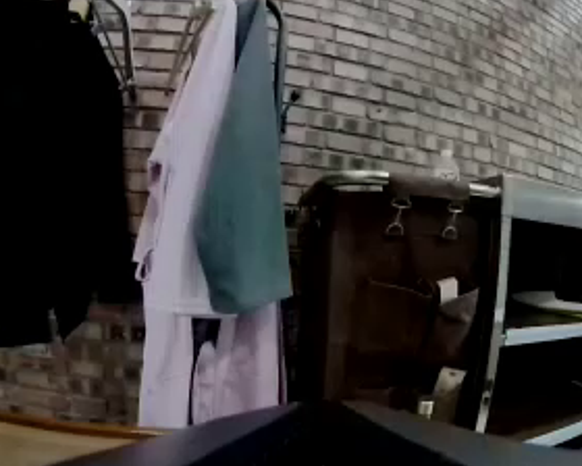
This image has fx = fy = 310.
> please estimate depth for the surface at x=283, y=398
It's about 0.514 metres away.
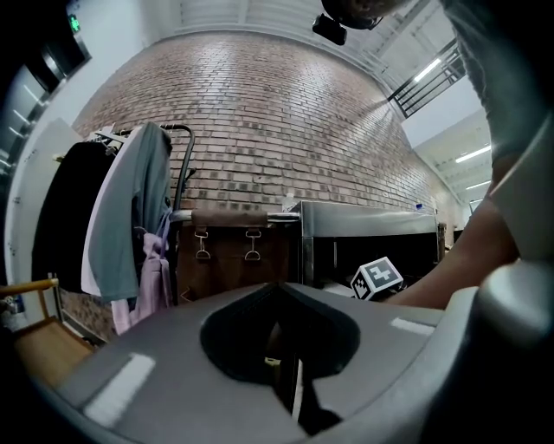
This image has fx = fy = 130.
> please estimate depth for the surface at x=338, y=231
It's about 0.274 metres away.
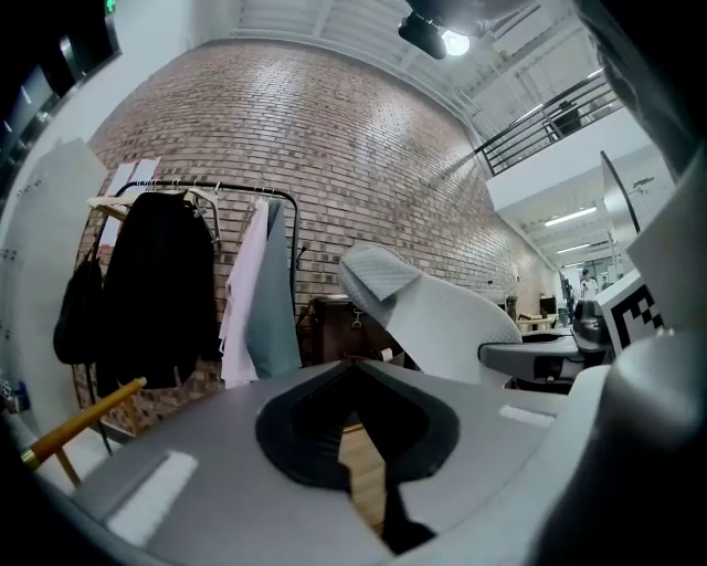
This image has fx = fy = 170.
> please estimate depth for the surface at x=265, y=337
It's about 0.358 metres away.
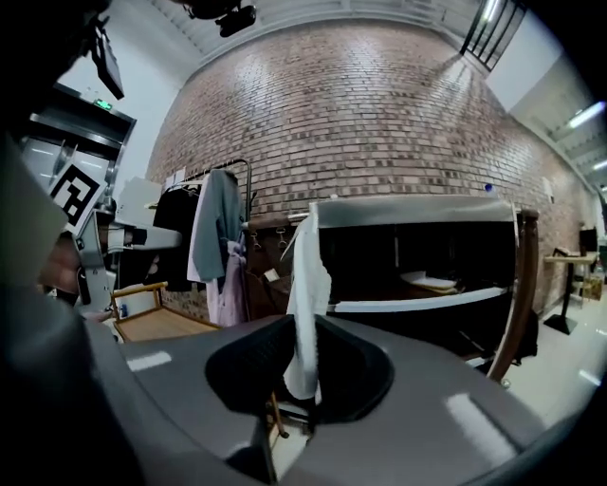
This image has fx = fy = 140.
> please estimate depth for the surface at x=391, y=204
It's about 0.341 metres away.
